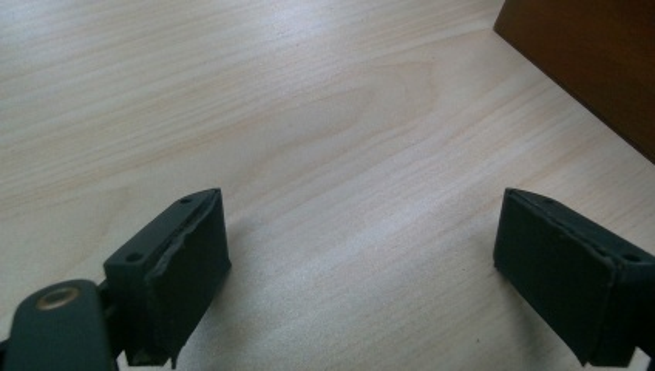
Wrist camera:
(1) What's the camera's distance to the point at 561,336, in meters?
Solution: The depth is 0.072m.
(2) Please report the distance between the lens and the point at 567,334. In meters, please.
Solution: About 0.070m.
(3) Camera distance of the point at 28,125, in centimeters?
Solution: The camera is 13.2cm from the point at 28,125.
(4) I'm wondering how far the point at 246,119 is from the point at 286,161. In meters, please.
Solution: approx 0.026m
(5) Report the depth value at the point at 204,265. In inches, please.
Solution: The depth is 3.0in.
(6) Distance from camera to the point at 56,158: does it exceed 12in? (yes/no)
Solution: no
